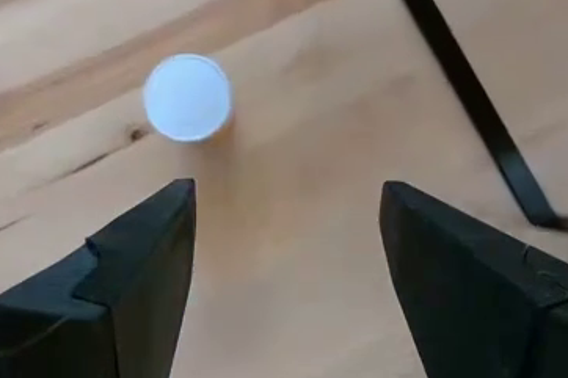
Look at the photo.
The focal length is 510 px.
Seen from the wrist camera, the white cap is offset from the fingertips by 3 cm to the left.
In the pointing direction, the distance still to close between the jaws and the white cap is 5 cm.
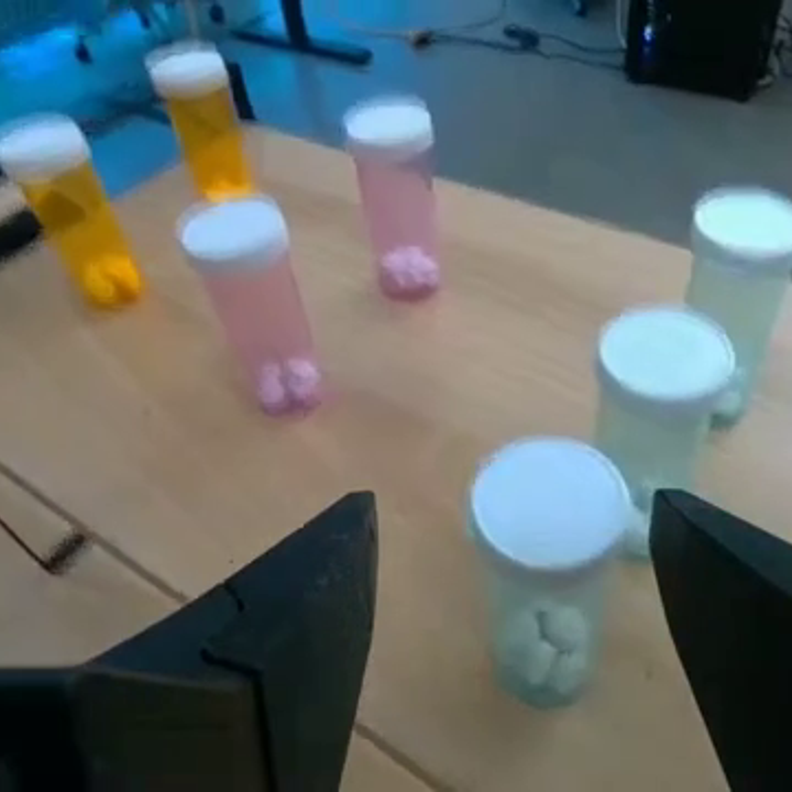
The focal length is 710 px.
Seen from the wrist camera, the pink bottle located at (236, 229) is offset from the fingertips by 7 cm to the left.
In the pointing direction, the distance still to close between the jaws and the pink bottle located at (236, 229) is 9 cm.
